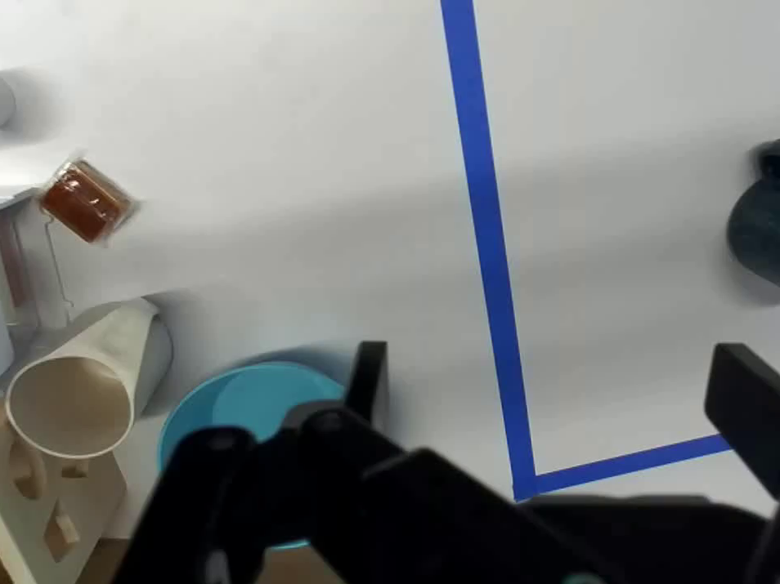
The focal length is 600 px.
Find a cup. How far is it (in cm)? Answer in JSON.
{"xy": [81, 390], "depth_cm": 43.0}
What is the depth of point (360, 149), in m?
0.459
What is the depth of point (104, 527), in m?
0.503
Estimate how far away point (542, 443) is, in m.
0.584
